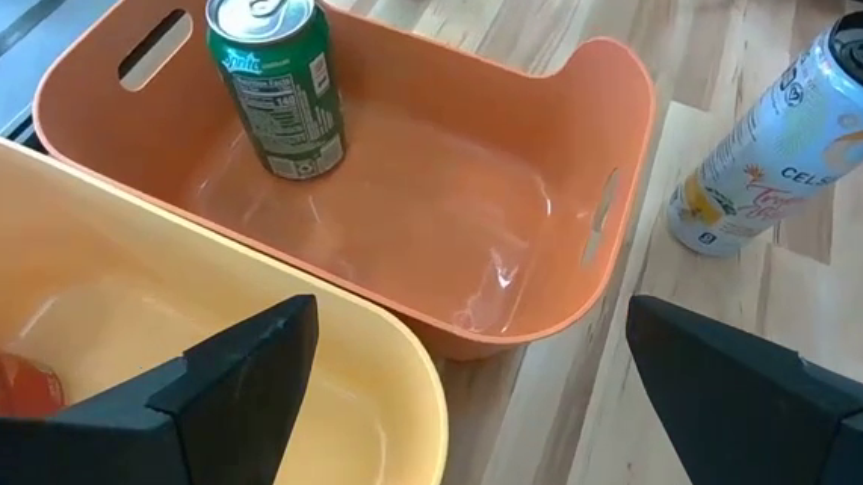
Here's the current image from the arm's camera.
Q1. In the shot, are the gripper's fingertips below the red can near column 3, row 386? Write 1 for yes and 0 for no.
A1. 0

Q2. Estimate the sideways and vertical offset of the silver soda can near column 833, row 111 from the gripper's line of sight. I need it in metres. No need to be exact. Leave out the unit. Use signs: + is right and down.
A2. 0.17, -0.03

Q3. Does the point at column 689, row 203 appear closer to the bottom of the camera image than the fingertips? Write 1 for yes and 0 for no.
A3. 0

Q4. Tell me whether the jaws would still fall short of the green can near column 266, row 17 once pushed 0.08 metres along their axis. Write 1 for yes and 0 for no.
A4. 1

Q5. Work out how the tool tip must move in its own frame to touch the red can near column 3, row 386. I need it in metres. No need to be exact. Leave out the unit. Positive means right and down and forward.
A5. -0.21, 0.09, 0.09

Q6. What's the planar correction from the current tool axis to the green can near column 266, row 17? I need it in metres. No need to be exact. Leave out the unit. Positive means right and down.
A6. -0.10, -0.07

